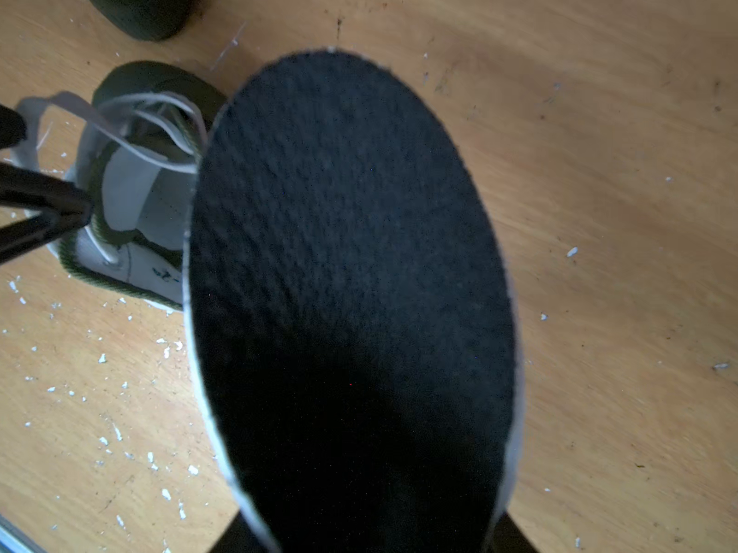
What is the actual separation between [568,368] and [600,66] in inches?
7.53

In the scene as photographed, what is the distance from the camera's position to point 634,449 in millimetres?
205

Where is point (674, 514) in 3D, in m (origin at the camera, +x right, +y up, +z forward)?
(0.192, -0.140, 0.202)

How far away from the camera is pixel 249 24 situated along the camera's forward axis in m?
0.240

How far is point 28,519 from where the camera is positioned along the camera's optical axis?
251mm

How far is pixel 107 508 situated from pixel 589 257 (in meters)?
0.403

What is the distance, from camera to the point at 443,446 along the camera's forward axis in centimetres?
6.8

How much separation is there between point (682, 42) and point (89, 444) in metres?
0.515

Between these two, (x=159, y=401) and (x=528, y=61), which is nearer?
(x=528, y=61)

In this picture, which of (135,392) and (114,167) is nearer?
(114,167)

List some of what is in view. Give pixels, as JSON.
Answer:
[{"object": "insole", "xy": [345, 287]}]

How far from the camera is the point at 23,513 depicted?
25.2 cm

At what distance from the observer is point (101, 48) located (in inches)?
10.04

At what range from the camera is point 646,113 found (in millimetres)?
210

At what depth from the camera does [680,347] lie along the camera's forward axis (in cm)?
20.4

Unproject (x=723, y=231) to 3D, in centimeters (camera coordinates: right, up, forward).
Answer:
(22.5, 2.7, 20.4)

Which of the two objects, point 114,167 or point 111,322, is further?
point 111,322

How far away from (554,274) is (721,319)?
0.334ft
